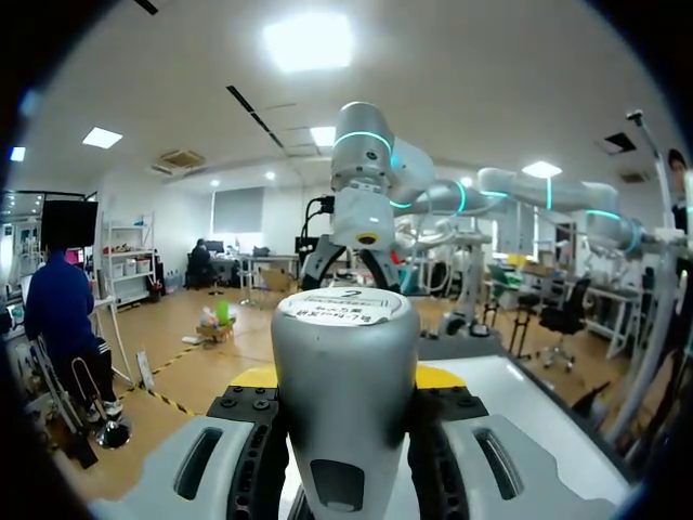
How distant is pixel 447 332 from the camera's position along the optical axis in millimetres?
2261

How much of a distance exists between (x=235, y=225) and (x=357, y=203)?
212.65 inches

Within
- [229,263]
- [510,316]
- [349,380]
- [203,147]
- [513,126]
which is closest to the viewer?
[349,380]

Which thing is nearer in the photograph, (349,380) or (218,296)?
(349,380)

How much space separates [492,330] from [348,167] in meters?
2.309

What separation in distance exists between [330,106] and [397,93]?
76.4cm

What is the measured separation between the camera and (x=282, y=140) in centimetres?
291.3

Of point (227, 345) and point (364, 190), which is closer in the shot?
point (364, 190)

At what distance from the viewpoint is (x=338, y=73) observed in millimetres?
1498

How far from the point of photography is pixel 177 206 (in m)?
3.895

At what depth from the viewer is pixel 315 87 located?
5.607ft

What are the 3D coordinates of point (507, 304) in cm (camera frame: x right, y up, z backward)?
(273.9, -64.7, -335.7)

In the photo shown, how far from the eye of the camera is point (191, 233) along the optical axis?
447.0 cm

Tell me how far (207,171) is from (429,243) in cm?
438.6

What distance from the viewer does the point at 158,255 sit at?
3488 millimetres

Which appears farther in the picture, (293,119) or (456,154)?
(456,154)

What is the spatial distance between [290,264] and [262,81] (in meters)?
3.854

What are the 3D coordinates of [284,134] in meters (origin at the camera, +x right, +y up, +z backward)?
(-0.959, 1.882, -2.741)

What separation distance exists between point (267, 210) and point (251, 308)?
2.444m

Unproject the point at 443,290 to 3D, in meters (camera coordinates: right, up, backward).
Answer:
(1.772, -0.438, -4.214)

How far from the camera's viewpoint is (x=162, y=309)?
112.86 inches

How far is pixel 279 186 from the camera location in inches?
193.40

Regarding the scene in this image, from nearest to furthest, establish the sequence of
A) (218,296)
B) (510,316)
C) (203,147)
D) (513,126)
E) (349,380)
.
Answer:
(349,380)
(513,126)
(203,147)
(510,316)
(218,296)
